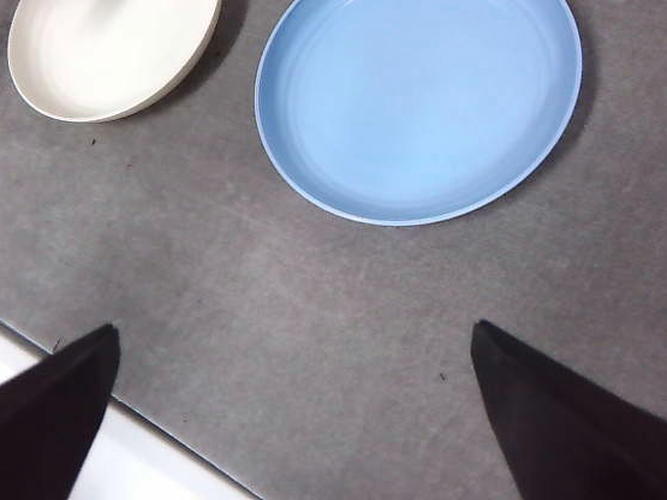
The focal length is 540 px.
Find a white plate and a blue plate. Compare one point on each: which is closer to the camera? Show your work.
White plate: at (115, 16), depth ≈ 46.6 cm
Blue plate: at (418, 76), depth ≈ 36.1 cm
Depths: 36.1 < 46.6
Closer: blue plate
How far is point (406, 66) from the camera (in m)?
0.365
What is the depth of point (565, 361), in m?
0.288
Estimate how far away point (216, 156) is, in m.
0.395
